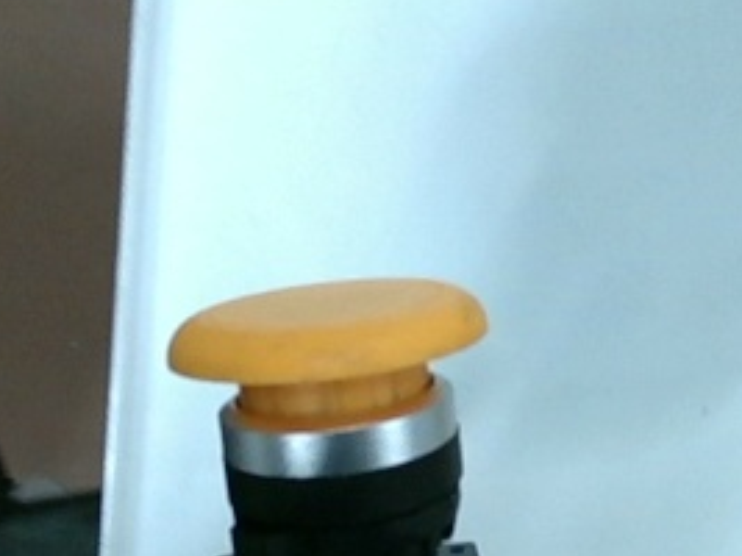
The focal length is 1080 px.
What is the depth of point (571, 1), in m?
0.214
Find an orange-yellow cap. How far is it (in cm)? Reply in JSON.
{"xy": [323, 357], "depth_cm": 12.2}
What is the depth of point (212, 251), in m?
0.225
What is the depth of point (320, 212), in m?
0.223
